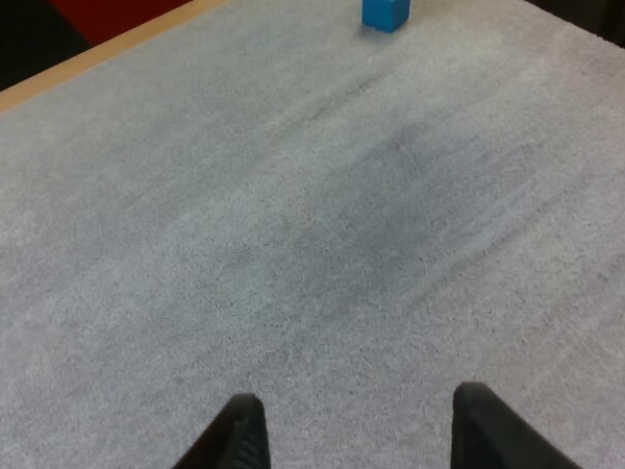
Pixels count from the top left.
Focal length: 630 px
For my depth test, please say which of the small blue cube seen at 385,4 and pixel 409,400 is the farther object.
small blue cube seen at 385,4
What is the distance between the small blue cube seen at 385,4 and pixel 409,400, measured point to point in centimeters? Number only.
44.0
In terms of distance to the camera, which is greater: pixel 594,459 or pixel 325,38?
pixel 325,38
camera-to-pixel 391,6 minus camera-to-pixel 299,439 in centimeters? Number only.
25.9
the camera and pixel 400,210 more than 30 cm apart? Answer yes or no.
yes
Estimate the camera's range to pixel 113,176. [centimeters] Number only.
59.1
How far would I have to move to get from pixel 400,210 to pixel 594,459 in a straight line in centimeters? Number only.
24.2
